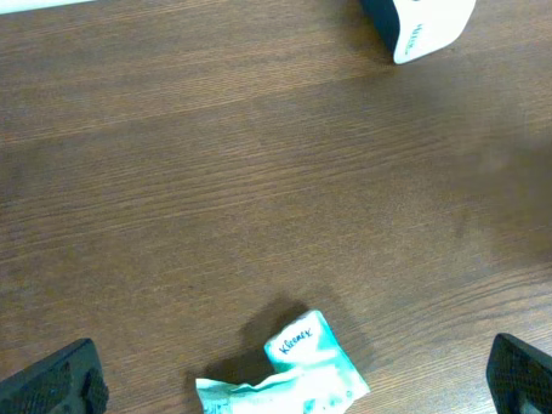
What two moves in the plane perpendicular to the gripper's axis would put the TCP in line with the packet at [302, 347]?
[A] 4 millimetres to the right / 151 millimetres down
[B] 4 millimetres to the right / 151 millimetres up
A

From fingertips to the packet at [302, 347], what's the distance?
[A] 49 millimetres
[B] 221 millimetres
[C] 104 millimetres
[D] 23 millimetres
B

